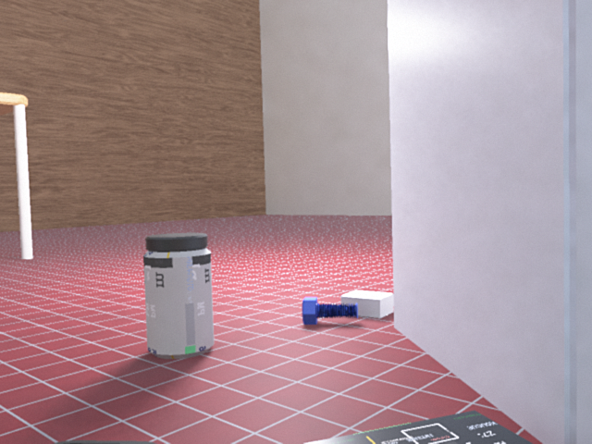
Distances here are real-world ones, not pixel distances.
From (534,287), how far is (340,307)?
1.150 feet

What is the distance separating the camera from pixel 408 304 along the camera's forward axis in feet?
1.961

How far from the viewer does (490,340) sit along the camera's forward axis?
41.0 cm

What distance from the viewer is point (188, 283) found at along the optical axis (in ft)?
1.803

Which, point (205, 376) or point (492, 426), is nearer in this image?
point (492, 426)

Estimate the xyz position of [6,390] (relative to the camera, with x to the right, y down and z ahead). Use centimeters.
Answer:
(-25.0, 14.6, 48.0)

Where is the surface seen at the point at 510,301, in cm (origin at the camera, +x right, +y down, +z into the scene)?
(15.0, 5.5, 37.9)

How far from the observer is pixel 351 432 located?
0.372m

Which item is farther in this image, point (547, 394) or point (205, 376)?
point (205, 376)

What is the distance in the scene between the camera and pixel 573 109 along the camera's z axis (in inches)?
12.14

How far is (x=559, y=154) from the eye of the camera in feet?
1.041

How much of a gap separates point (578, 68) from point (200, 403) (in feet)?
1.157

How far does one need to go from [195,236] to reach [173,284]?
5.3 centimetres

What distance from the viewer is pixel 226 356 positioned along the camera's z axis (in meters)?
0.558

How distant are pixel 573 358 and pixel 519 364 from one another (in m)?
0.058

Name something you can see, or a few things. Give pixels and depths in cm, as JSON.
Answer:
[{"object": "bolt", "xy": [326, 311], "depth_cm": 67.8}, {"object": "block", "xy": [370, 302], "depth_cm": 70.7}, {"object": "jar", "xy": [178, 295], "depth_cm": 54.7}]

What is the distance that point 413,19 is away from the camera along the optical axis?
55.2cm
